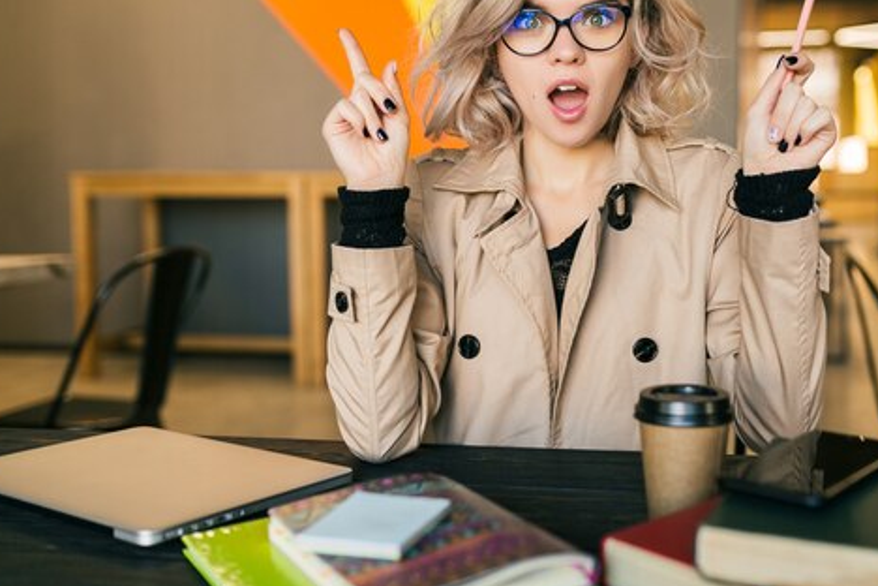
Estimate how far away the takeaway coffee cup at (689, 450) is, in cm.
83.4
